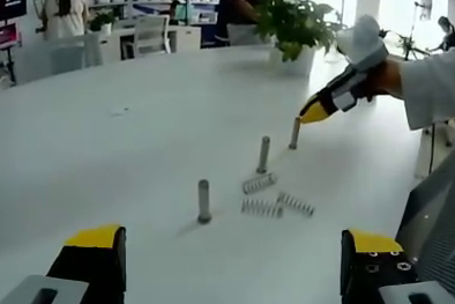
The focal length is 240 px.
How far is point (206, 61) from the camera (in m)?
1.09
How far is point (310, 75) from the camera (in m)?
0.96
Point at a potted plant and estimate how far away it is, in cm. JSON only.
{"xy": [292, 21], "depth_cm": 81.0}
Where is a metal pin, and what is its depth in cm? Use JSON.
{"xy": [266, 140], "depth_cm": 34.6}
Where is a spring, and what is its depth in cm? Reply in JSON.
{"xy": [259, 207], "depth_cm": 29.9}
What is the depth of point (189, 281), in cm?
19.5
